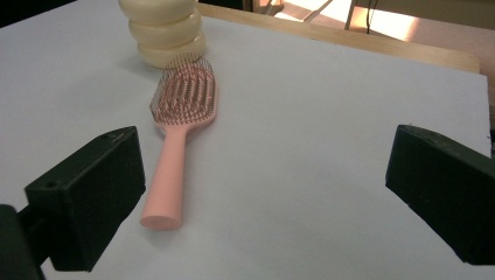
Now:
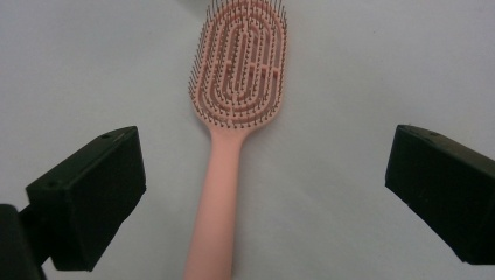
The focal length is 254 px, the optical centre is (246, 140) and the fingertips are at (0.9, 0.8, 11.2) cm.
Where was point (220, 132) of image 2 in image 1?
[171, 127]
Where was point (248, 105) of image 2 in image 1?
[191, 114]
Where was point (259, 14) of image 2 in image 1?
[196, 72]
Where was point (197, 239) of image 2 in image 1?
[154, 189]
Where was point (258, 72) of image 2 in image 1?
[197, 98]
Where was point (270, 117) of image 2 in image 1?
[207, 118]
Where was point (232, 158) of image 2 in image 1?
[180, 138]
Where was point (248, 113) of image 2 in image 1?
[191, 117]
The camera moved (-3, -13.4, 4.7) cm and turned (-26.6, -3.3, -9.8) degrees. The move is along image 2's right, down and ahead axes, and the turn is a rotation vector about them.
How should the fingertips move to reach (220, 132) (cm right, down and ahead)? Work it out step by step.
Same point in image 1: (171, 127)
Lens distortion: small
With the camera's turn undone = (171, 127) rotated by (26.6, 3.3, 9.8) degrees = (191, -16)
Parallax in y = -16 - 132 = -148 px
Pixels from centre = -16 - 140 = -156 px
Depth = (focal length × move down - pixels from centre × move ahead) / parallax = (254 × (-13.4) - (-156) × 4.7) / (-148) = (-3403.6 - (-733.2)) / (-148) = -2670.4 / (-148) = 18.0 cm
Right of the camera = (x - centre x) × depth / focal length = (220 - 246) × 18.0 / 254 = -1.8 cm
Down from the camera = (y - centre y) × depth / focal length = (132 - 140) × 18.0 / 254 = -0.6 cm
Offset = (right, down, depth) - fingertips = (-1.8, -0.6, 18.0) - (0.9, 0.8, 11.2) = (-2.7, -1.4, 6.8) cm
If I closed now, would that point be between the fingertips? no
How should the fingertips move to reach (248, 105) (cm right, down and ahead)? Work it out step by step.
Same point in image 1: (191, 114)
Lens distortion: small
With the camera's turn undone = (191, 114) rotated by (26.6, 3.3, 9.8) degrees = (215, -30)
Parallax in y = -30 - 105 = -135 px
Pixels from centre = -30 - 140 = -170 px
Depth = (focal length × move down - pixels from centre × move ahead) / parallax = (254 × (-13.4) - (-170) × 4.7) / (-135) = (-3403.6 - (-799)) / (-135) = -2604.6 / (-135) = 19.3 cm
Right of the camera = (x - centre x) × depth / focal length = (248 - 246) × 19.3 / 254 = 0.2 cm
Down from the camera = (y - centre y) × depth / focal length = (105 - 140) × 19.3 / 254 = -2.7 cm
Offset = (right, down, depth) - fingertips = (0.2, -2.7, 19.3) - (0.9, 0.8, 11.2) = (-0.7, -3.5, 8.1) cm
If I closed now, would that point be between the fingertips? no
